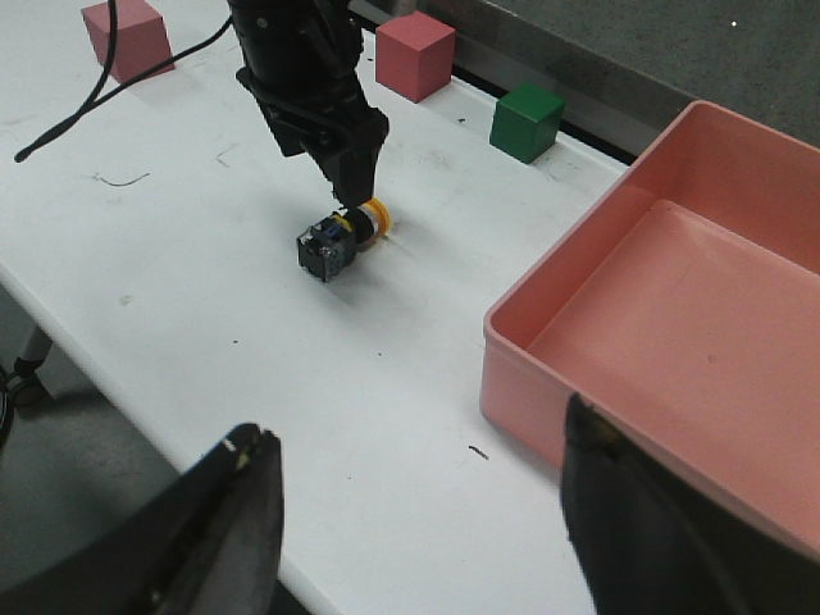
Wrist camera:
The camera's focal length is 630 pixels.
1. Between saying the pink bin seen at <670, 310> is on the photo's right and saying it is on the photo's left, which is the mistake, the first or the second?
The second.
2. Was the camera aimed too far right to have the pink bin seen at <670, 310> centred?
No.
